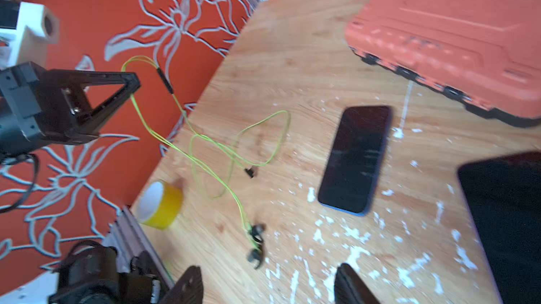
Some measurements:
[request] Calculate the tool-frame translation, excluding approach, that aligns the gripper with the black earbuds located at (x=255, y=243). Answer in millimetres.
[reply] Left: 23 millimetres, then down: 205 millimetres.
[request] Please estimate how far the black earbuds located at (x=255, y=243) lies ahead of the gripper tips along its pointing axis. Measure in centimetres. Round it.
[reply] 20 centimetres.
